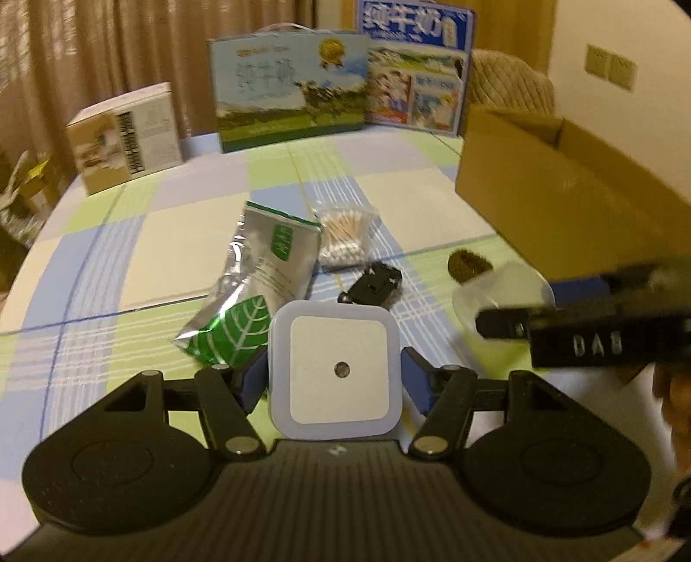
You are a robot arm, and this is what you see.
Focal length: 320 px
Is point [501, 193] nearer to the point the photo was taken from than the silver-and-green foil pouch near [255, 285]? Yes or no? no
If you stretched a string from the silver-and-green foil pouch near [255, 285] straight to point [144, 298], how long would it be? about 0.13 metres
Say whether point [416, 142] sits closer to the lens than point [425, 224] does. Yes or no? no
